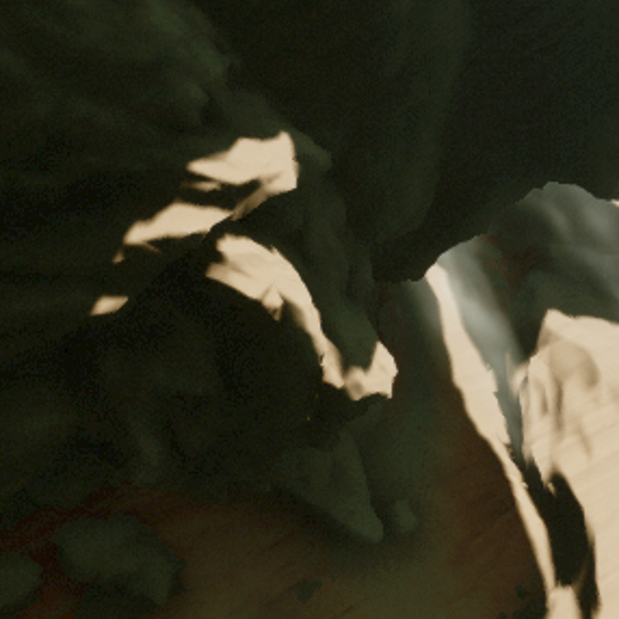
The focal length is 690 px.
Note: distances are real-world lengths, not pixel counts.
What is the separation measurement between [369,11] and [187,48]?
515cm

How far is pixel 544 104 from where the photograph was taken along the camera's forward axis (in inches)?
882

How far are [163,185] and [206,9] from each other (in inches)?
197

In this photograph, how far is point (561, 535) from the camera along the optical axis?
2972 centimetres

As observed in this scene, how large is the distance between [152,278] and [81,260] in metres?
1.29

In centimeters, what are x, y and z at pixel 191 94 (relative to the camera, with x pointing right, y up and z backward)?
(-204, 394, -1361)

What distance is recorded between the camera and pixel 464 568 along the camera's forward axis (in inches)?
1065

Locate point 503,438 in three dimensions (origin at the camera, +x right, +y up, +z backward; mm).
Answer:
(9733, -6462, -33169)

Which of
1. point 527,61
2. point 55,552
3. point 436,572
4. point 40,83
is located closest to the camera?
point 40,83

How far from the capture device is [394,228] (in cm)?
1964

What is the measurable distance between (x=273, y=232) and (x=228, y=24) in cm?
461

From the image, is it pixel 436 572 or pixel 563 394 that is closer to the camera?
pixel 436 572

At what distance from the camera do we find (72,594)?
18818mm

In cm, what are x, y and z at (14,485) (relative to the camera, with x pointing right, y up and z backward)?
(-601, -375, -1570)

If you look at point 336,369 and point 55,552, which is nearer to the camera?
point 336,369

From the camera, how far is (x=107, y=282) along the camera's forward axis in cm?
1268

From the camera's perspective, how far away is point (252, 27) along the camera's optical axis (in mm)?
16001

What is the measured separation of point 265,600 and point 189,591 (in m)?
2.60

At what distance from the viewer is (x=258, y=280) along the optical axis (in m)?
13.9

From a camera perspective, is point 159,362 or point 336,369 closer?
point 159,362

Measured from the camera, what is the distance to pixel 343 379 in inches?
636

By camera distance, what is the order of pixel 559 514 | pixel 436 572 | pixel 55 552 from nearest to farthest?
pixel 55 552 → pixel 436 572 → pixel 559 514

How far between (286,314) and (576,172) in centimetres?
1471
